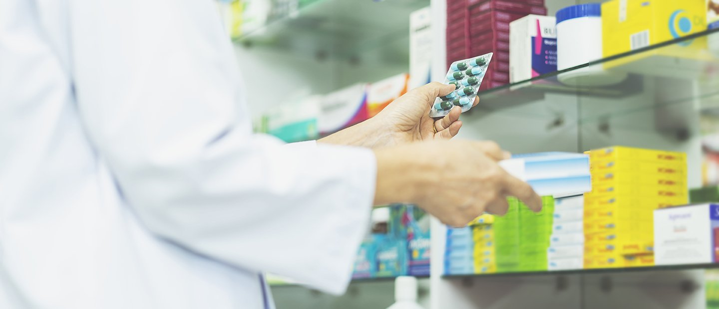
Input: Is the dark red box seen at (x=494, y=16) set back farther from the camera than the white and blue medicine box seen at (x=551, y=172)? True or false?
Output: true
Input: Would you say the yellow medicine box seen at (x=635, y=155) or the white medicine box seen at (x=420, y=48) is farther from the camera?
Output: the white medicine box
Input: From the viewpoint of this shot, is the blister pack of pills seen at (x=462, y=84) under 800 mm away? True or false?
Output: false
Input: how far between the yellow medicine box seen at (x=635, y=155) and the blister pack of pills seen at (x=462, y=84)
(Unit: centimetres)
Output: approximately 35.6 cm
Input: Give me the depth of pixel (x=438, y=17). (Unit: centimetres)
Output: approximately 167.5 cm
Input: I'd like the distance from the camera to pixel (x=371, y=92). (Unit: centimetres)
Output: approximately 188.3 cm
